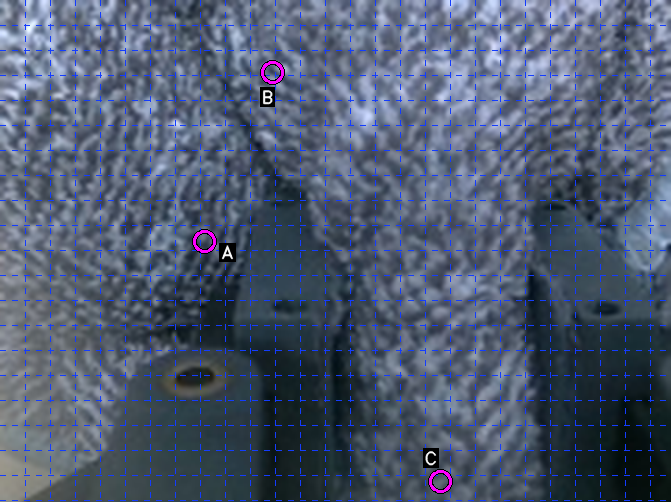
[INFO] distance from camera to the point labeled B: 8 centimetres
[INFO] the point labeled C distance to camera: 7 centimetres
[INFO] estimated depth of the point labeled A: 8 centimetres
